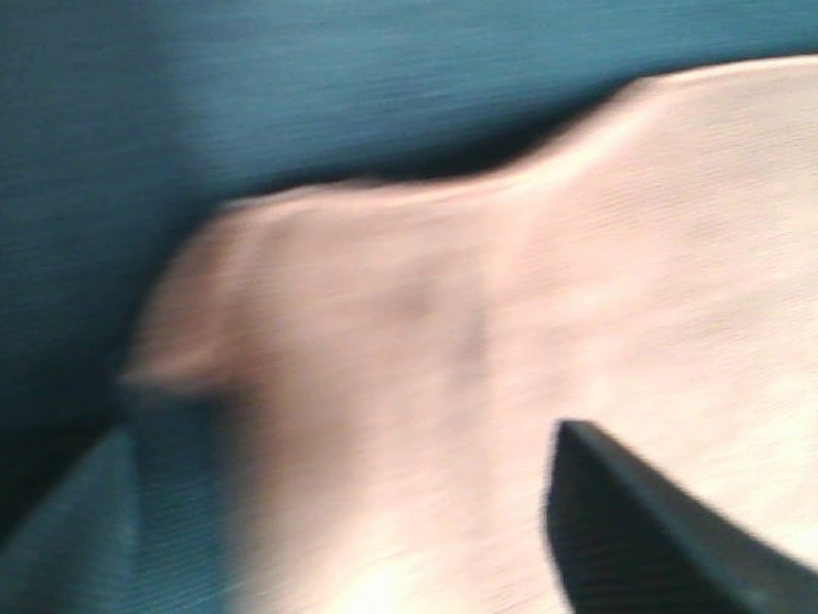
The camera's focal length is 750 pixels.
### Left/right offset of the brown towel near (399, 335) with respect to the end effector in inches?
Right 0.4 in

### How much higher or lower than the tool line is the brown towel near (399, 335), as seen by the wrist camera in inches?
Up 0.6 in

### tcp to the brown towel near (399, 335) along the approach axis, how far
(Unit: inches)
0.8 in

